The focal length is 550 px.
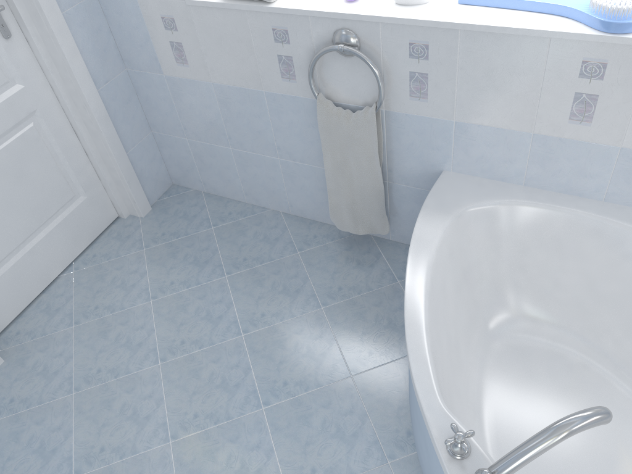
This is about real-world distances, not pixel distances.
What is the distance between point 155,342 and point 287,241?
28.3 inches

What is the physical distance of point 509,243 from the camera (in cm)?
191

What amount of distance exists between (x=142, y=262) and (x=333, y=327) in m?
0.98

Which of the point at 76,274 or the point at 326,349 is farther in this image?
the point at 76,274

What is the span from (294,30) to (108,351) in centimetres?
142

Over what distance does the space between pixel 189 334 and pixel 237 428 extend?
475mm

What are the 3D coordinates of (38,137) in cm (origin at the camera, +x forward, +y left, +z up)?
(226, 115, 41)

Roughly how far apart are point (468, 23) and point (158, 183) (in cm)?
178

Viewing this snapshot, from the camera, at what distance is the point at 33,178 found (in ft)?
7.49

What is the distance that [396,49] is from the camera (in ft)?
5.78

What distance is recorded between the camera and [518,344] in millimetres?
1944

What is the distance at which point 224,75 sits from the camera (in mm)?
2189

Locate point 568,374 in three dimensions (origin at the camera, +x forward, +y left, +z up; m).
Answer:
(1.84, -0.85, -0.46)

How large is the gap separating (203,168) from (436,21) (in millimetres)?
1423

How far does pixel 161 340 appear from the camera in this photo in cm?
219

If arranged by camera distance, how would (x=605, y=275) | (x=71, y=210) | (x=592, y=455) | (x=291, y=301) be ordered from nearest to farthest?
(x=592, y=455) → (x=605, y=275) → (x=291, y=301) → (x=71, y=210)

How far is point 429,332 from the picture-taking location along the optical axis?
60.9 inches

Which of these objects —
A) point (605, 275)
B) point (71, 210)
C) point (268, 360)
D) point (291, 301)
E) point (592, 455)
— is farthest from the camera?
point (71, 210)

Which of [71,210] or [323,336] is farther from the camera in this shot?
[71,210]

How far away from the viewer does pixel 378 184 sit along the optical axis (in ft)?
6.99

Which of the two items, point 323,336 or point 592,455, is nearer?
point 592,455

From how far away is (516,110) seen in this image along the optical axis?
5.63 ft

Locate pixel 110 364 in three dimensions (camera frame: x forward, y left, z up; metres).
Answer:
(2.14, 0.80, -0.50)
